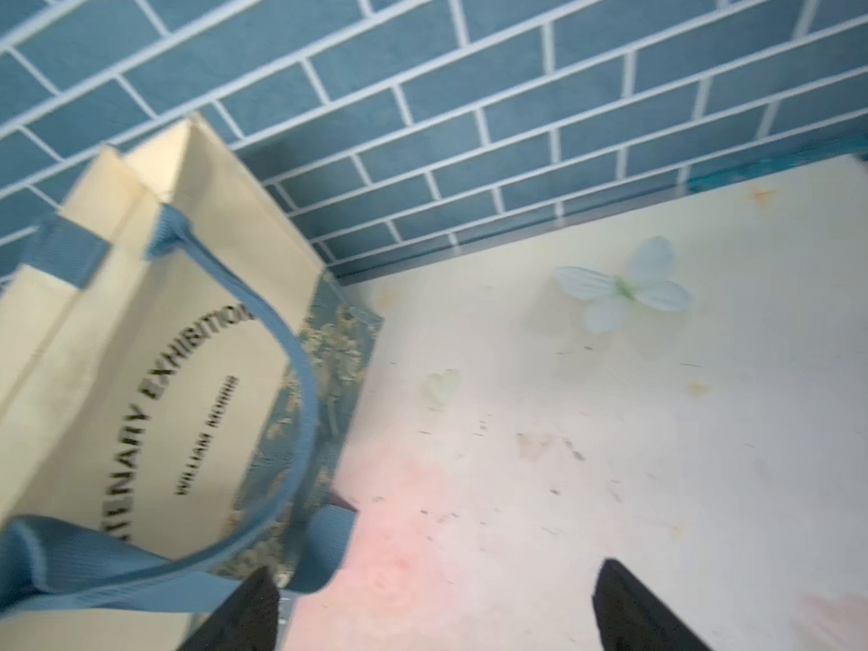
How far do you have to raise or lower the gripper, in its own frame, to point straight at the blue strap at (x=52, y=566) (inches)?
down by 2.9 inches
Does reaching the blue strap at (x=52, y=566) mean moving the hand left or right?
left
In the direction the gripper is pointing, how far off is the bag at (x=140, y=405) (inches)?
5.2 inches
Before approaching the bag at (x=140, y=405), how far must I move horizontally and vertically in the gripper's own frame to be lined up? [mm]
left by 174 millimetres and down by 41 millimetres
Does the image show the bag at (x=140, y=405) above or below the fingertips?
above
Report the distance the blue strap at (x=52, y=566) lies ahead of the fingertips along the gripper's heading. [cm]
5.6 centimetres
